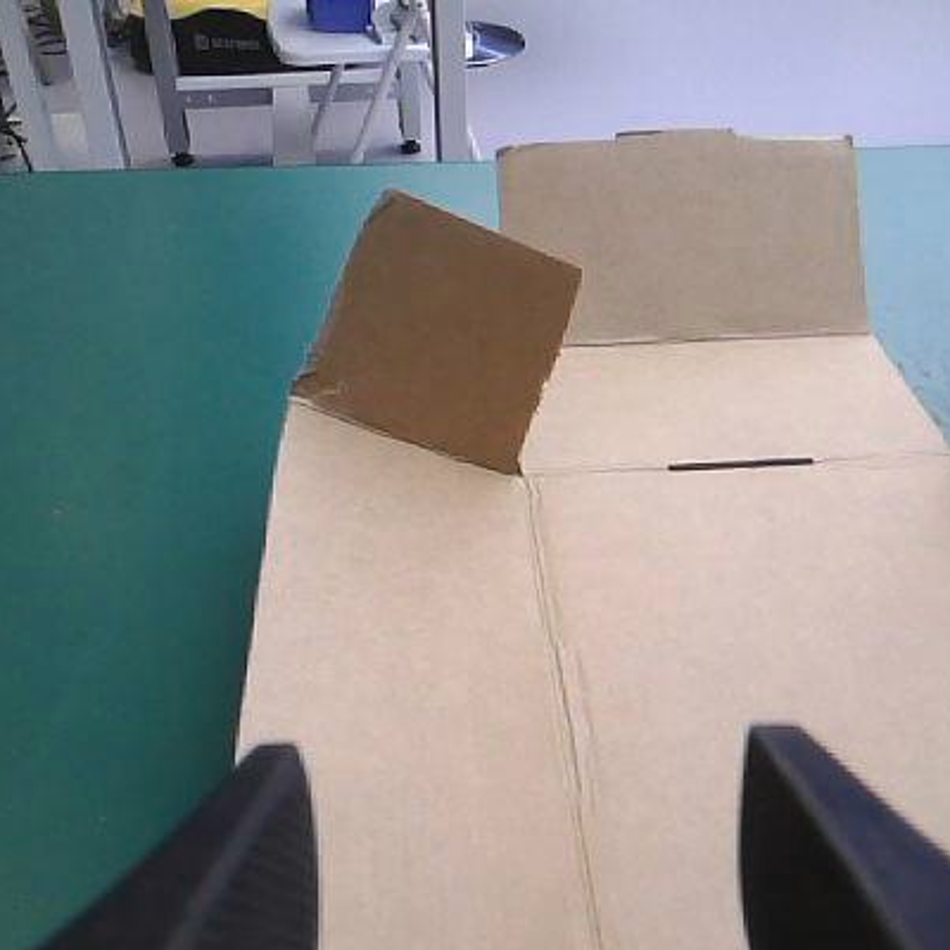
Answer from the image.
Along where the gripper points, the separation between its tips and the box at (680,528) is 31.0 centimetres.
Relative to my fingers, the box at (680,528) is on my right.
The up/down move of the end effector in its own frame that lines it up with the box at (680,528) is 9.1 centimetres down.
